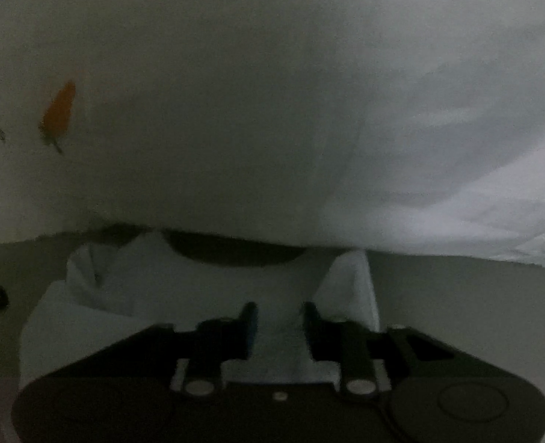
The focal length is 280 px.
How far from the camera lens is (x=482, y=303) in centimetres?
19.7

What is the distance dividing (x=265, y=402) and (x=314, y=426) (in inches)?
0.48

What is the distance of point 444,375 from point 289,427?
4.2cm

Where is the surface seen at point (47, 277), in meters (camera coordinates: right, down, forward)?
(-0.268, 0.059, 0.239)

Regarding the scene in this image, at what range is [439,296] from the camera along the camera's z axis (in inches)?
8.23

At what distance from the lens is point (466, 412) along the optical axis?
36 millimetres

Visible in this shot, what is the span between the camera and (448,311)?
0.195 metres

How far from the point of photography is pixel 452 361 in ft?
0.187

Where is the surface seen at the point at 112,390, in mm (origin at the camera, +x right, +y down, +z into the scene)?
(-37, 38, 46)

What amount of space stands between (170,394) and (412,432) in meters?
0.051

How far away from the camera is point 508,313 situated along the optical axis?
0.597 ft

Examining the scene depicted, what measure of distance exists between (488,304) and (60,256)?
0.476 metres

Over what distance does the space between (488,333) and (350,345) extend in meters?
0.200

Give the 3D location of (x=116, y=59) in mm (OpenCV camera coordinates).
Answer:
(-92, -97, 123)

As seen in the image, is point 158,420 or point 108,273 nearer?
point 158,420

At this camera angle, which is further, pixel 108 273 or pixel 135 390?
pixel 108 273

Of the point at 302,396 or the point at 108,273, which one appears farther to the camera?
the point at 108,273

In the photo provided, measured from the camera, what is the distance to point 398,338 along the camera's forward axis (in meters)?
0.077

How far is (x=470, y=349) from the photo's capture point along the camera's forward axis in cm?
16.3

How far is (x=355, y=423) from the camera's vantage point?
0.041 m
